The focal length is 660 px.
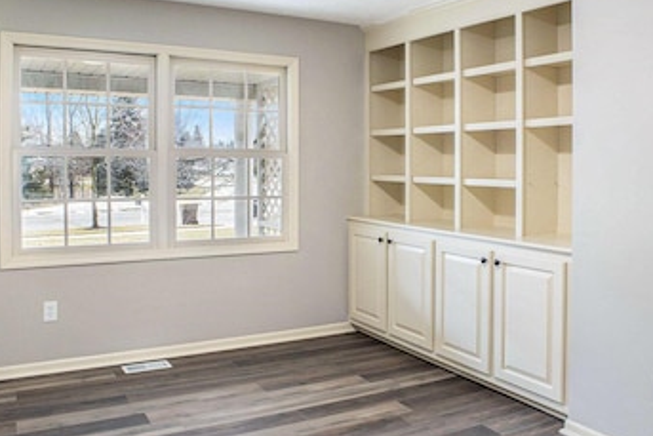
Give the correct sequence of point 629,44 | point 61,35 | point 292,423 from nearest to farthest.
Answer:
point 629,44
point 292,423
point 61,35

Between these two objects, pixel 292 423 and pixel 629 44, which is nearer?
pixel 629 44

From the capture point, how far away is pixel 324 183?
505 cm

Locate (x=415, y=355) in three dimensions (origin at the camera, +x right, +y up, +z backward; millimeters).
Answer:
(611, -924, -4599)

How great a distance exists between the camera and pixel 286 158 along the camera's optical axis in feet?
16.2

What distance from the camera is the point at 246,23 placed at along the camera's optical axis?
4.63 m

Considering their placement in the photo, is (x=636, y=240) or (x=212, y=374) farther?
(x=212, y=374)

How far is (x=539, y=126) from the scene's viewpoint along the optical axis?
370 cm

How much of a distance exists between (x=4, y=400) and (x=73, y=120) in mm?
1693

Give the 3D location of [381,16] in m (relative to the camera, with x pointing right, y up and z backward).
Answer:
(0.40, 1.47, -4.73)

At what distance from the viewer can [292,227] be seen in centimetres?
498

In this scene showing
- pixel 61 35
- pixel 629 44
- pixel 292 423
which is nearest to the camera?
pixel 629 44

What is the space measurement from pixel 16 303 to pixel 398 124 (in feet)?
9.89

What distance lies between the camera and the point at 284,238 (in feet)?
16.3

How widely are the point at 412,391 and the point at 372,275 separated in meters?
1.18

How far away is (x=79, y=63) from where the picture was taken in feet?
13.9

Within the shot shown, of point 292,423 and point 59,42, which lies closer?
point 292,423

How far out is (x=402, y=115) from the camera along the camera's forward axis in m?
5.29

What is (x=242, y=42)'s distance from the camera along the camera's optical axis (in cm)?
463

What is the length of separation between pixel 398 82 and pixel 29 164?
8.53ft

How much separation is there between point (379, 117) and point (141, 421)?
285 centimetres

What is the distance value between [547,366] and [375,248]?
1.70 m

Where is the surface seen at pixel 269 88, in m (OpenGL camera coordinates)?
(-0.42, 0.97, -4.88)
